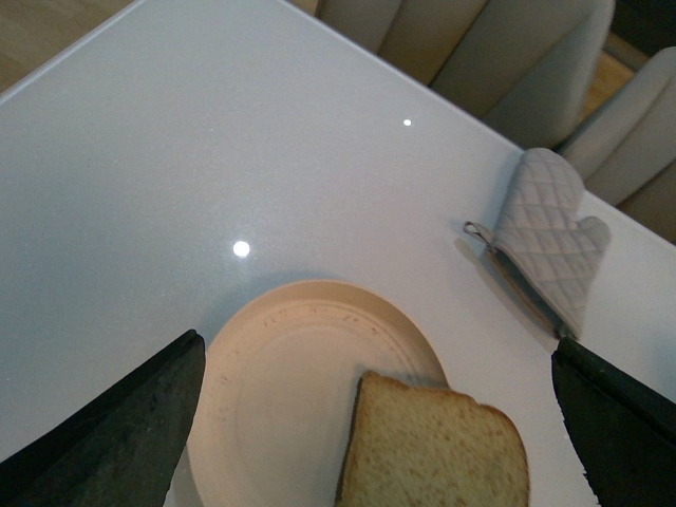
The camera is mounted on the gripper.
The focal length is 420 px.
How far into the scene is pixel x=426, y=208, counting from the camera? 0.499 m
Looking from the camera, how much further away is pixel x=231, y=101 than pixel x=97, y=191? 0.102 m
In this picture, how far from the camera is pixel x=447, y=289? 0.454 m
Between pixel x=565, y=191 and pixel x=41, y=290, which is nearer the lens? pixel x=41, y=290
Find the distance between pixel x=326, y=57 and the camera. 0.568 m
